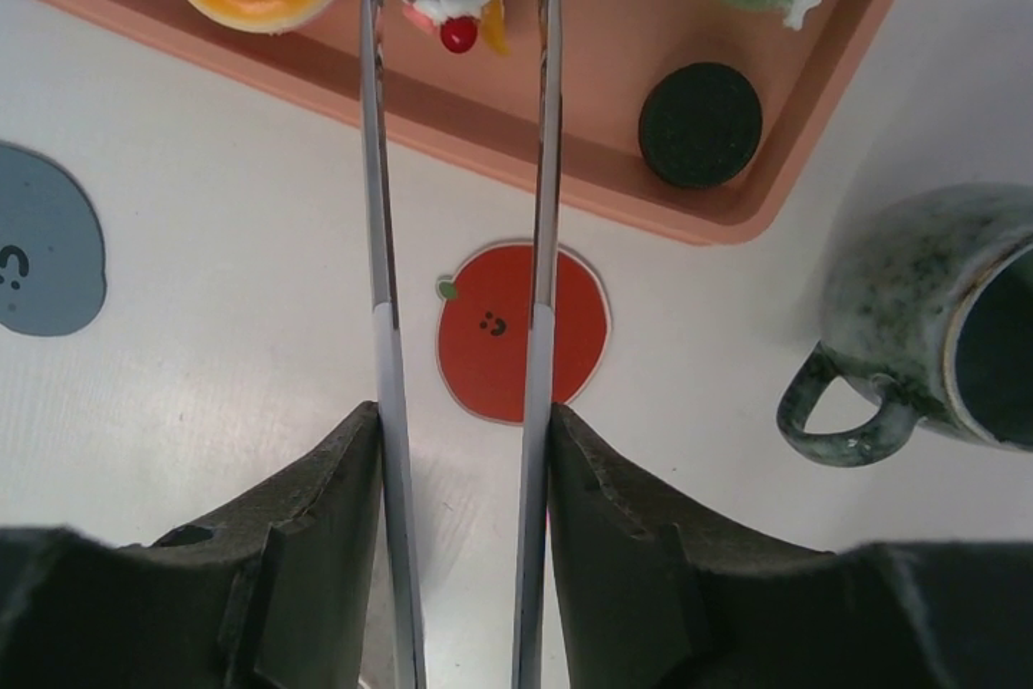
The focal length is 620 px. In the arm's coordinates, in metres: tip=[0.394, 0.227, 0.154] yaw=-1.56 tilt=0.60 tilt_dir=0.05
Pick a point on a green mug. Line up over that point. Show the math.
Green mug: at (947, 340)
Where the gripper would land: (477, 292)
Gap right in the picture ~ 0.154 m
Gap up in the picture ~ 0.003 m
Picture right, in the arm's axes = (cos(yaw), sin(yaw)) = (cos(-1.56), sin(-1.56)) = (0.011, -1.000)
Picture up, in the arm's axes = (-sin(yaw), cos(yaw)) = (1.000, 0.011)
Move = gap right * picture right + gap up * picture up = 0.154 * (0.011, -1.000) + 0.003 * (1.000, 0.011) = (0.005, -0.154) m
Goal = tip + move = (0.394, 0.227) + (0.005, -0.154) = (0.399, 0.073) m
Length of the move = sqrt(0.005**2 + (-0.154)**2) = 0.154 m
Lined up before moving (within 0.02 m)? 0.154 >= 0.02, so no
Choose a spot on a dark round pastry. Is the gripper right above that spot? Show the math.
Dark round pastry: at (702, 114)
Where the gripper would land: (477, 292)
Gap right in the picture ~ 0.087 m
Gap up in the picture ~ 0.076 m
Picture right, in the arm's axes = (cos(yaw), sin(yaw)) = (cos(-1.56), sin(-1.56)) = (0.011, -1.000)
Picture up, in the arm's axes = (-sin(yaw), cos(yaw)) = (1.000, 0.011)
Move = gap right * picture right + gap up * picture up = 0.087 * (0.011, -1.000) + 0.076 * (1.000, 0.011) = (0.077, -0.086) m
Goal = tip + move = (0.394, 0.227) + (0.077, -0.086) = (0.471, 0.141) m
Length of the move = sqrt(0.077**2 + (-0.086)**2) = 0.115 m
Lined up (within 0.02 m)? 0.115 >= 0.02, so no
